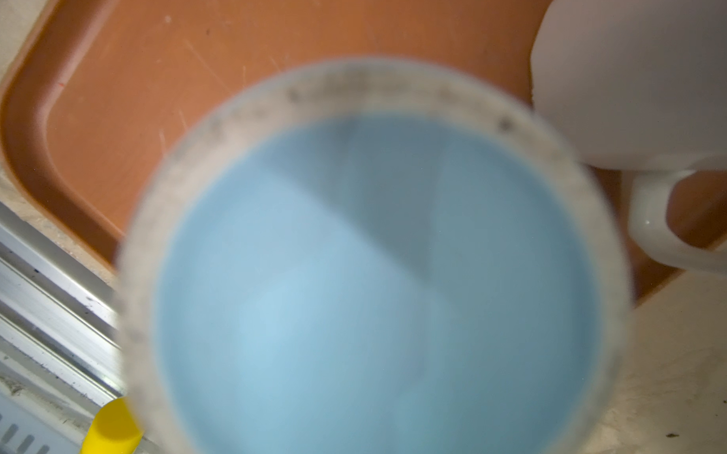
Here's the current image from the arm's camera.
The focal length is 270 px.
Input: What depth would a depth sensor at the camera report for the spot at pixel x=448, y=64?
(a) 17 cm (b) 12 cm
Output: b
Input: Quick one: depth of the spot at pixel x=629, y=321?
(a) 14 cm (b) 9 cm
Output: a
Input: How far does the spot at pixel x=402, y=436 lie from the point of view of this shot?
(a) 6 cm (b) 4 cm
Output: a
